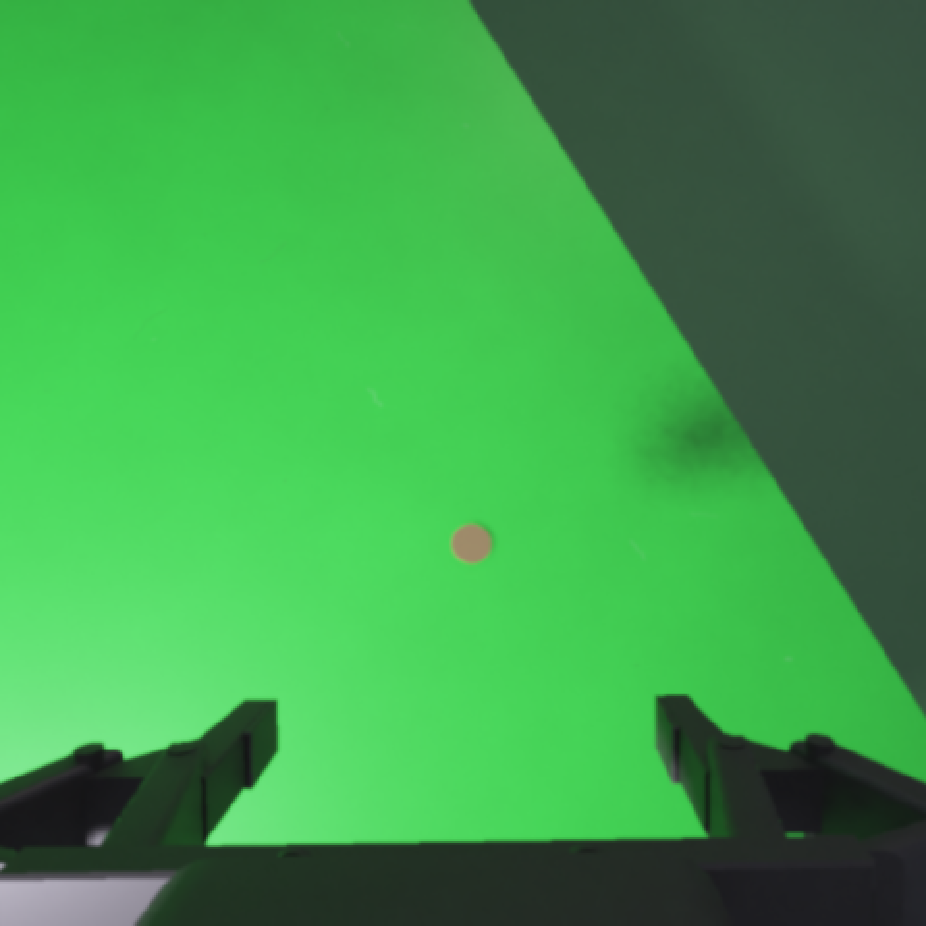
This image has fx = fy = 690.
Q: how much do we shift the wrist sideways to center the fingers on the point at 299,676
Use cm.
A: left: 7.8
Q: How far is the coin beyond where the jaws currently end, along the gripper axis? Use cm. Number only.
A: 18.1
Q: How far apart are the fingertips and the point at 290,68? Use cm. Number only.
A: 39.6
Q: How far am I from the point at 122,500, measured at the fingertips? Use cm. Number only.
A: 22.7
Q: Determine the axial distance between the fingertips and the point at 299,676. Use cm. Number only.
A: 14.7
